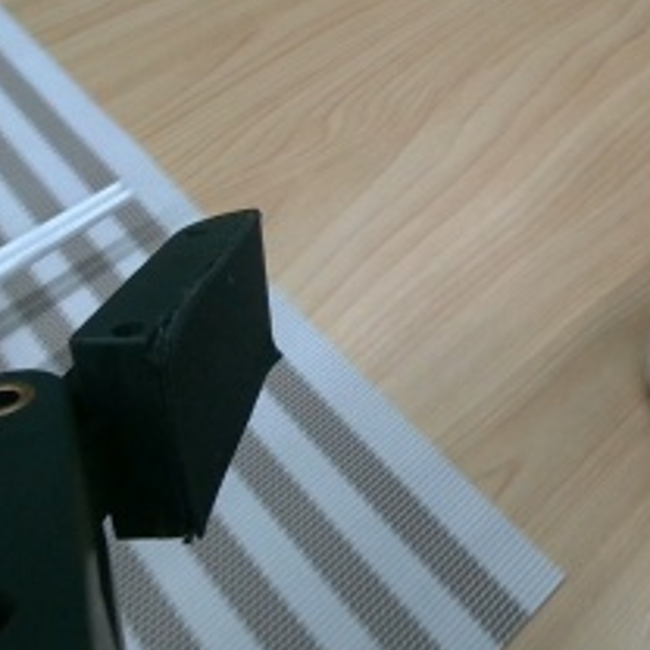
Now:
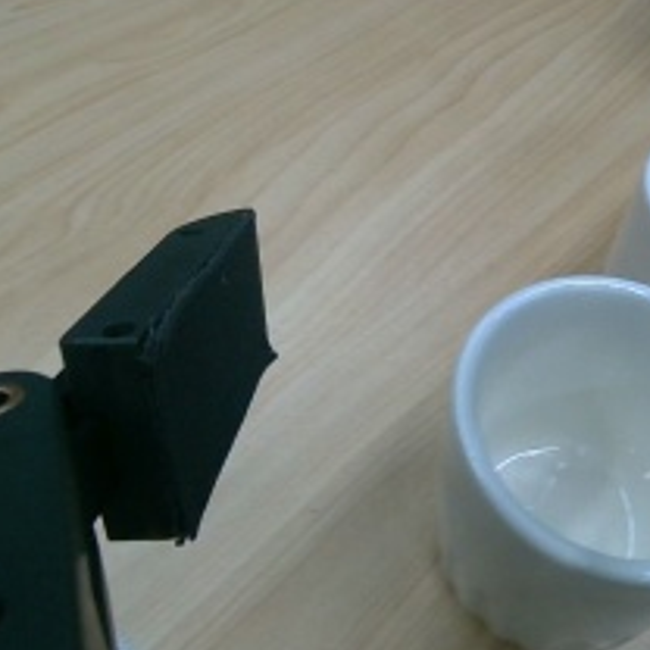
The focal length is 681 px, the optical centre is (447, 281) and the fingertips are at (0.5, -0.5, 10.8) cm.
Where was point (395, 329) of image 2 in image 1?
[600, 224]
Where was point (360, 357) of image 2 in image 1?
[573, 244]
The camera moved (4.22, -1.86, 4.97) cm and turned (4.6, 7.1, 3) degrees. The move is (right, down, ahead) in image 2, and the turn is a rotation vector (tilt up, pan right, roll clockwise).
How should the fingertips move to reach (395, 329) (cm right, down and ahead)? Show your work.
Match in image 1: (600, 224)
Lens distortion: small
Without the rotation = (600, 224) rotated by (-4.6, -7.1, -3) degrees = (511, 274)
Disparity in x = 511 - 395 = 116 px
Pixels from centre = 511 - 447 = 64 px
Depth = (focal length × move right - pixels from centre × move ahead) / disparity = (681 × 4.22 - 64 × 4.97) / 116 = (2873.82 - 318.08) / 116 = 2555.74 / 116 = 22.0 cm
Right of the camera = (x - centre x) × depth / focal length = (395 - 447) × 22.0 / 681 = -1.7 cm
Down from the camera = (y - centre y) × depth / focal length = (329 - 281) × 22.0 / 681 = 1.6 cm
Offset = (right, down, depth) - fingertips = (-1.7, 1.6, 22.0) - (0.5, -0.5, 10.8) = (-2.2, 2.1, 11.2) cm
Between the fingers? no
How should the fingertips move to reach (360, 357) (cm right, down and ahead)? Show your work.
Match in image 1: (573, 244)
Lens distortion: small
Without the rotation = (573, 244) rotated by (-4.6, -7.1, -3) degrees = (486, 295)
Disparity in x = 486 - 360 = 126 px
Pixels from centre = 486 - 447 = 39 px
Depth = (focal length × move right - pixels from centre × move ahead) / disparity = (681 × 4.22 - 39 × 4.97) / 126 = (2873.82 - 193.83) / 126 = 2679.99 / 126 = 21.3 cm
Right of the camera = (x - centre x) × depth / focal length = (360 - 447) × 21.3 / 681 = -2.7 cm
Down from the camera = (y - centre y) × depth / focal length = (357 - 281) × 21.3 / 681 = 2.4 cm
Offset = (right, down, depth) - fingertips = (-2.7, 2.4, 21.3) - (0.5, -0.5, 10.8) = (-3.2, 2.9, 10.5) cm
Between the fingers? no
